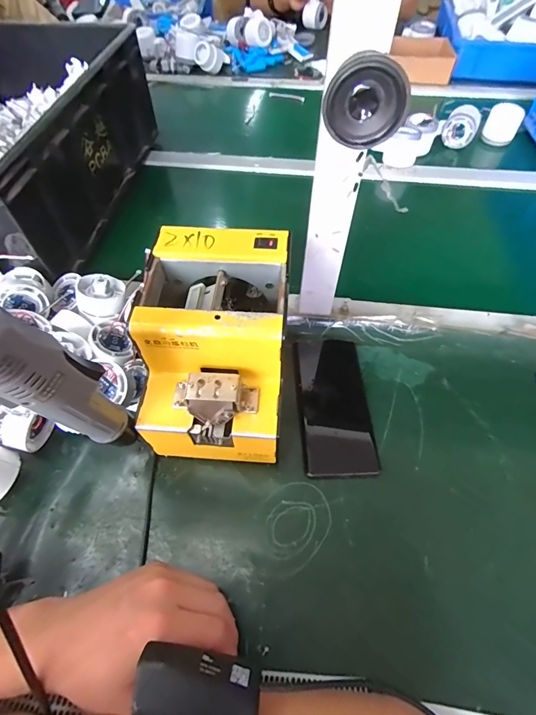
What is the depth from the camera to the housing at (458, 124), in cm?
70.0
